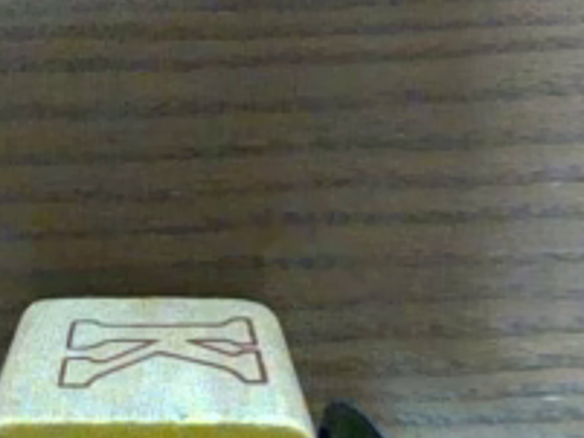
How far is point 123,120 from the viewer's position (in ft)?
0.368

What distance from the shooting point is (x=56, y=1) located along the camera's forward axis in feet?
0.359

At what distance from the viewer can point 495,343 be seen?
0.398 ft

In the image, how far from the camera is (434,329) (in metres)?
0.120

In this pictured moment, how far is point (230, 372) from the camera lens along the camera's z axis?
0.089 metres

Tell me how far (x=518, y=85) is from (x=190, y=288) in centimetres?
4.6

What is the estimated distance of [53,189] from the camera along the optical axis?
11.2cm

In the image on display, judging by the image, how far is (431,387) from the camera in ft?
0.396

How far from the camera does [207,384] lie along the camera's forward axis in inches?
3.40

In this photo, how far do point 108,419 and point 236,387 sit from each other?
0.044 feet

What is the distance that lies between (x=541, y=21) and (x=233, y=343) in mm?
55

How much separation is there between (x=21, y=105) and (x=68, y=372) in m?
0.039

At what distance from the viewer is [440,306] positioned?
12.0 centimetres

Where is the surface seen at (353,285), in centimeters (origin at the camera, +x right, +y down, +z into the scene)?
(0.7, 0.8, 11.8)

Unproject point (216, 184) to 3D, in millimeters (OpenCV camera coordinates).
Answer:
(-9, -4, 114)

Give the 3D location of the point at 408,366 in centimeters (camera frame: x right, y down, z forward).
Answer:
(1.3, 1.8, 12.0)

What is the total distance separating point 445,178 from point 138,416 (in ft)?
0.179
